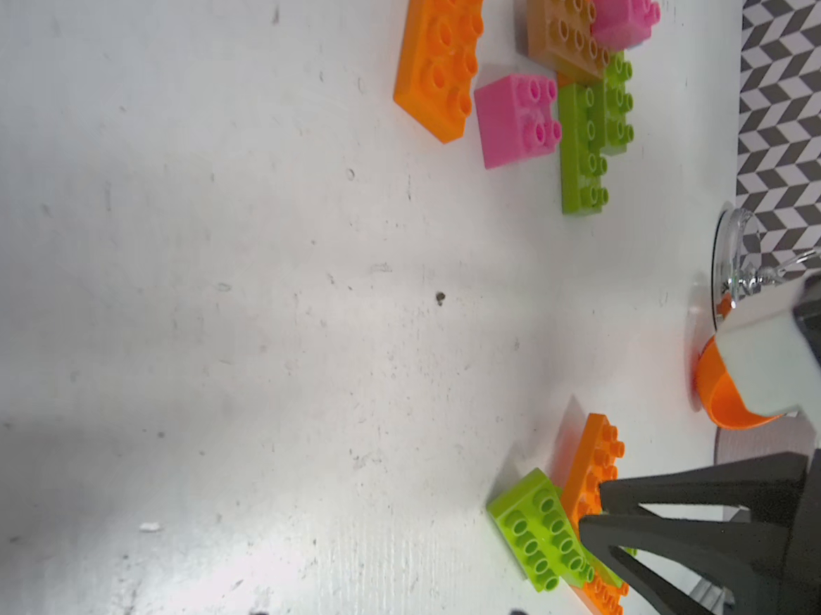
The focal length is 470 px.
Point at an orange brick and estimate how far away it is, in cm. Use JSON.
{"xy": [445, 27], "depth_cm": 17.4}
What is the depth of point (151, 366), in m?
0.121
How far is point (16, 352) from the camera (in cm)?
10.2
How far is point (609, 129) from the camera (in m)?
0.265
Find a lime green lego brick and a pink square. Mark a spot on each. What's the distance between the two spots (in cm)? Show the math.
Lime green lego brick: pixel (529, 516), depth ≈ 22.8 cm
Pink square: pixel (519, 129), depth ≈ 20.4 cm
Gap in the image plane ≈ 16.4 cm
Depth gap = 22.8 - 20.4 = 2.4 cm
Distance = √(gap in the image plane² + depth gap²) = √(16.4² + 2.4²) = 16.6 cm
